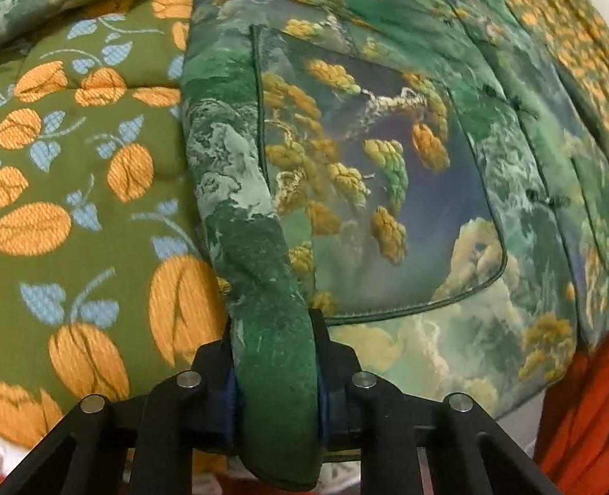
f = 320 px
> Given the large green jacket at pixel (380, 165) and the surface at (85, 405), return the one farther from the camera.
The large green jacket at pixel (380, 165).
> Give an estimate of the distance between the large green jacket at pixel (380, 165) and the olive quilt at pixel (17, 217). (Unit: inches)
6.8 inches.
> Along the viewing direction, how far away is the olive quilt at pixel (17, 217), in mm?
100 millimeters.
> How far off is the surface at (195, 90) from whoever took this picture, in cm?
12.2 centimeters.
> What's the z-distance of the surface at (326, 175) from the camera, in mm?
129 millimeters.
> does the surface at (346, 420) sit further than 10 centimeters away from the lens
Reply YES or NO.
NO.
